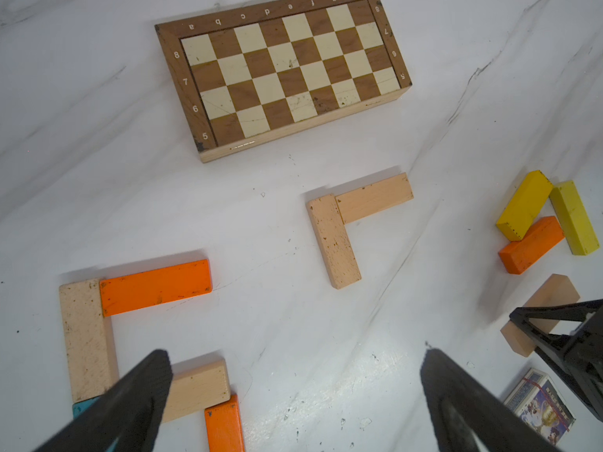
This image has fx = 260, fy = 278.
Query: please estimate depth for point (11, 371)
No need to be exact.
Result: 22 cm
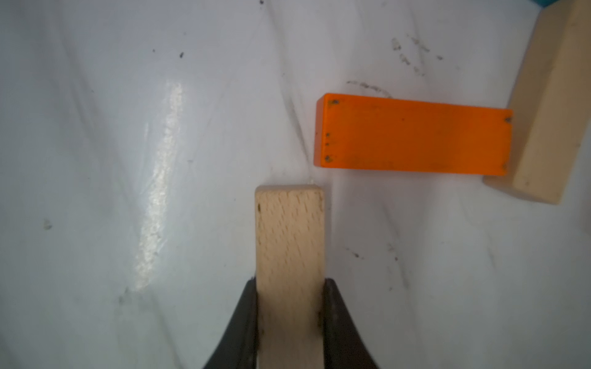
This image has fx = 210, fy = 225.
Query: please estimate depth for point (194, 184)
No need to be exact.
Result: 9 cm
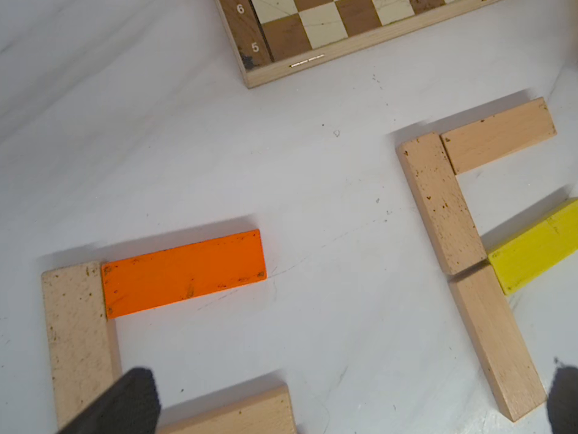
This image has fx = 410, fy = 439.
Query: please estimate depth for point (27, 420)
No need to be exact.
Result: 27 cm
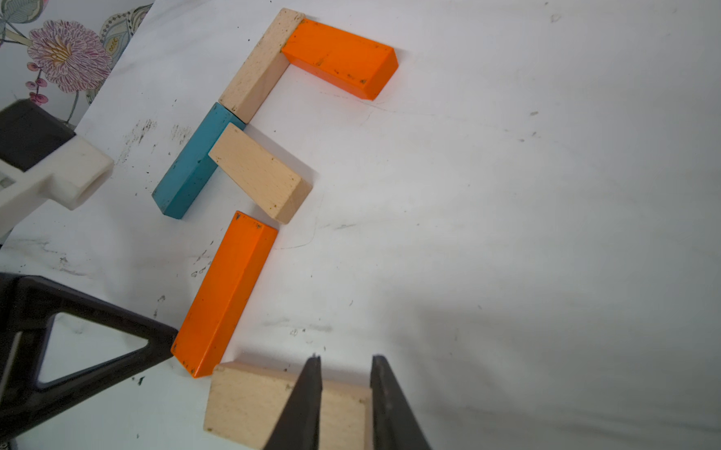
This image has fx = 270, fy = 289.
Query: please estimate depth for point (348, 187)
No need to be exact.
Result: 16 cm
